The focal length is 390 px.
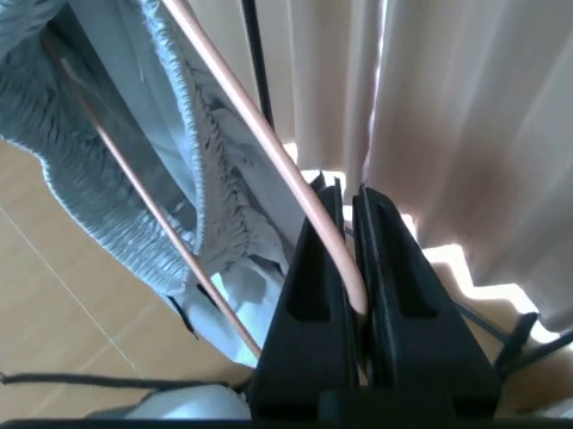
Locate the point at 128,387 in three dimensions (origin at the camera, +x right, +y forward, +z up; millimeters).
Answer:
(-444, 1132, -493)

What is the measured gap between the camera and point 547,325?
38.27 inches

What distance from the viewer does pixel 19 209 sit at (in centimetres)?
150.3

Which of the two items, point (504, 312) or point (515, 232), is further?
point (504, 312)

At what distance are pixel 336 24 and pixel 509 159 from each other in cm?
45.6

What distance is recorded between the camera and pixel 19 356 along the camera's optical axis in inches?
48.62

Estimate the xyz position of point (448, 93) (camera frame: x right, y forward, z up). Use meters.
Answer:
(0.301, 0.690, 0.225)

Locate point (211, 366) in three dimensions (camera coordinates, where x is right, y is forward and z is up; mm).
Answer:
(-205, 1106, -428)

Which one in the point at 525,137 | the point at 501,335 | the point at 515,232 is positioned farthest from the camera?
the point at 501,335

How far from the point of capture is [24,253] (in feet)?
4.629

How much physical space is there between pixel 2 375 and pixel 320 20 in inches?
52.58

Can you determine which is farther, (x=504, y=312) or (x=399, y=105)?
(x=504, y=312)

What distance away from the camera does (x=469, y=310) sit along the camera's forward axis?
1.048m

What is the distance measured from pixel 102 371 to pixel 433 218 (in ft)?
3.411

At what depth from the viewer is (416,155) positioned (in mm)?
901

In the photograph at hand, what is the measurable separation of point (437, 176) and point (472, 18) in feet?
1.217

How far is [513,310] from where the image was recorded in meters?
1.030

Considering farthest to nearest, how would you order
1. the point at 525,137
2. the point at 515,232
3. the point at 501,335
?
the point at 501,335
the point at 515,232
the point at 525,137

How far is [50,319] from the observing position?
1274 mm

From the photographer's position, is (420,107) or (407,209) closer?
(420,107)

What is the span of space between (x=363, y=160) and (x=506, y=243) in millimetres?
410

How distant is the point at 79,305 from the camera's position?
1281 mm

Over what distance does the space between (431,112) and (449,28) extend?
18.2cm
